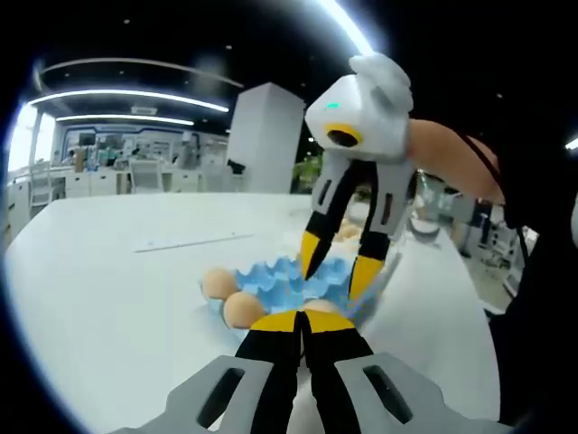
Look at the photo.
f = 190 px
Question: Please compute the straight-line distance between the spot at (337, 325) and the spot at (299, 136). Use centimeters.
Answer: About 391.8 cm apart.

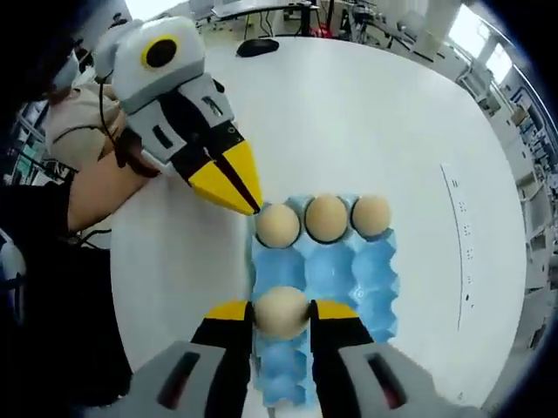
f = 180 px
Question: Please compute the straight-line distance between the spot at (187, 166) and the spot at (373, 177). Use centimeters.
Answer: About 21.6 cm apart.

